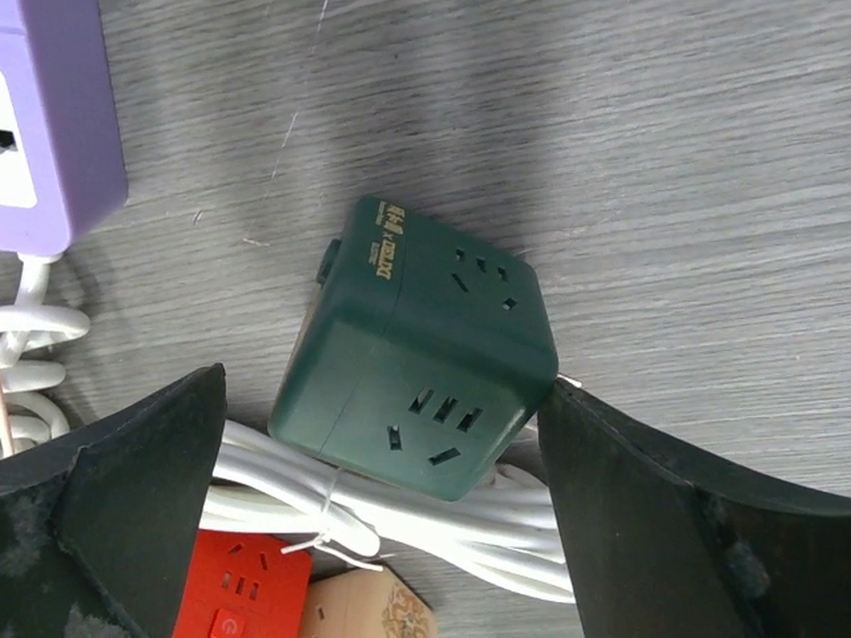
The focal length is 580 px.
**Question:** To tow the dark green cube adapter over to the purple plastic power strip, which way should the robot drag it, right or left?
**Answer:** Left

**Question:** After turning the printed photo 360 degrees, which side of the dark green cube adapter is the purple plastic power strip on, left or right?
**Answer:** Left

